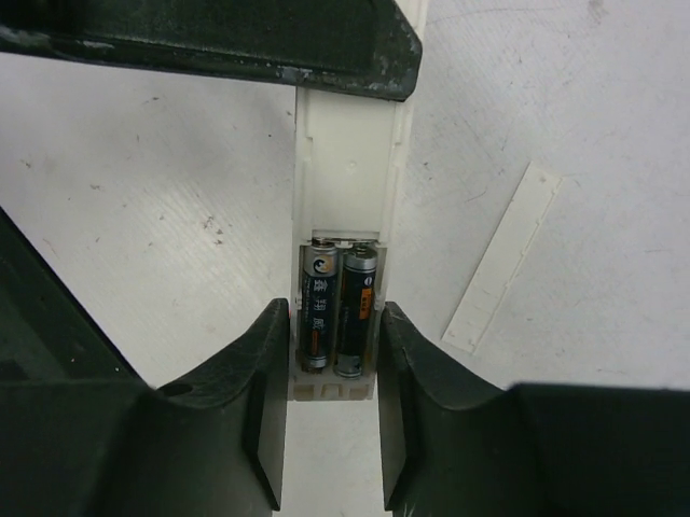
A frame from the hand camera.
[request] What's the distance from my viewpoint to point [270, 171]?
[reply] 0.314 metres
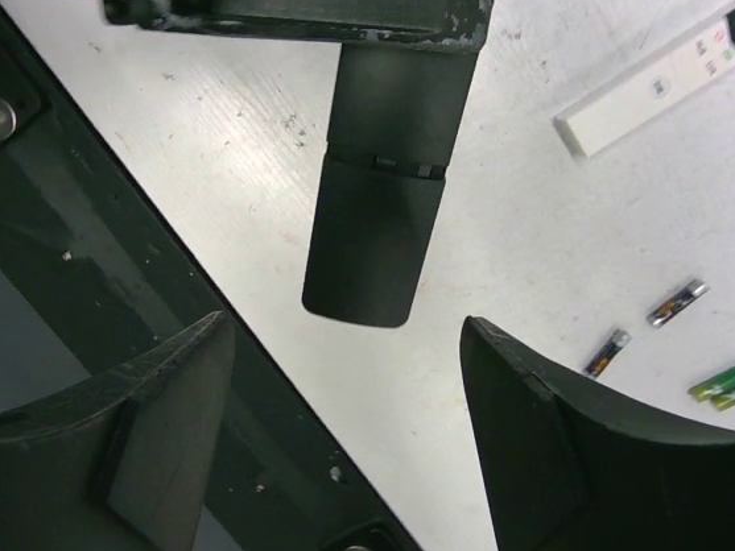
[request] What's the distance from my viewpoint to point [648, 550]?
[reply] 0.063 metres
